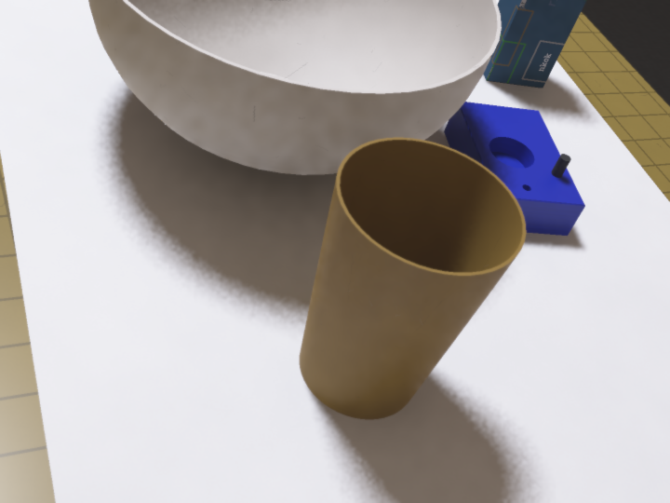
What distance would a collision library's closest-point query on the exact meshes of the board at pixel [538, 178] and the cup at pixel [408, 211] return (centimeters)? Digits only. 8
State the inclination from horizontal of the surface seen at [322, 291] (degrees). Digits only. 84
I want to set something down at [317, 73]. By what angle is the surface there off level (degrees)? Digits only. 34
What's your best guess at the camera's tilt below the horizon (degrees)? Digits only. 43
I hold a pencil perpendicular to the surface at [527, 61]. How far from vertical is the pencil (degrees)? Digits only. 90
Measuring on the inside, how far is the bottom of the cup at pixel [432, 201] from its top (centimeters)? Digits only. 8
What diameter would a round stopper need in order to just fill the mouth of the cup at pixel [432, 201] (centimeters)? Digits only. 6
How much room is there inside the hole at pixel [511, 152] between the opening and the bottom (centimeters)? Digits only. 1
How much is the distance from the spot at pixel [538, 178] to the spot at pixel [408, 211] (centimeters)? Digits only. 12
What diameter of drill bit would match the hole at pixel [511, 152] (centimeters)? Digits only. 2
